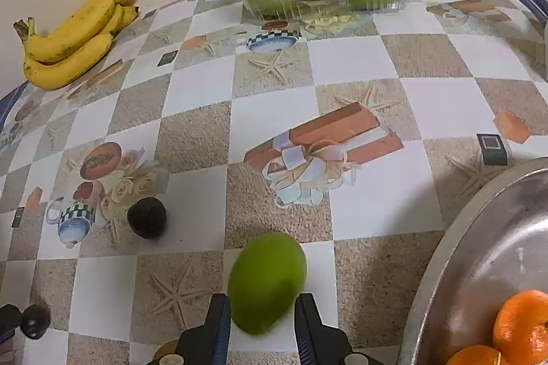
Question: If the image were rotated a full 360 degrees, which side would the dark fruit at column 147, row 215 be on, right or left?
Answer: left

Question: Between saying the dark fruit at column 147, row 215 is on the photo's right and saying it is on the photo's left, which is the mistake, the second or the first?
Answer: the first

